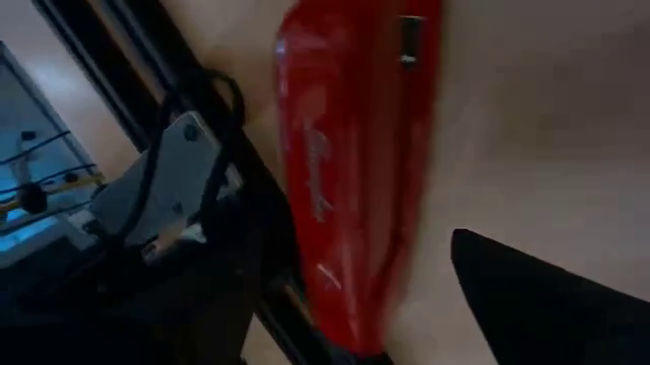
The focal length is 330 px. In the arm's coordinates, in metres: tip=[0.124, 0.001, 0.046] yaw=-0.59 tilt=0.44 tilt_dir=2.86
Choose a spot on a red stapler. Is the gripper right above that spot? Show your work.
Red stapler: pixel (350, 172)
Spot straight below the gripper: (401, 171)
Gap right in the picture ~ -0.007 m
Gap up in the picture ~ 0.021 m
Picture right, in the arm's axes = (cos(yaw), sin(yaw)) = (cos(-0.59), sin(-0.59)) = (0.831, -0.556)
Picture up, in the arm's axes = (-sin(yaw), cos(yaw)) = (0.556, 0.831)
Move = gap right * picture right + gap up * picture up = -0.007 * (0.831, -0.556) + 0.021 * (0.556, 0.831) = (0.006, 0.021) m
Goal = tip + move = (0.124, 0.001) + (0.006, 0.021) = (0.130, 0.022) m
Distance to move = sqrt(0.006**2 + 0.021**2) = 0.022 m
Lined up (within 0.02 m)? 0.022 >= 0.02, so no
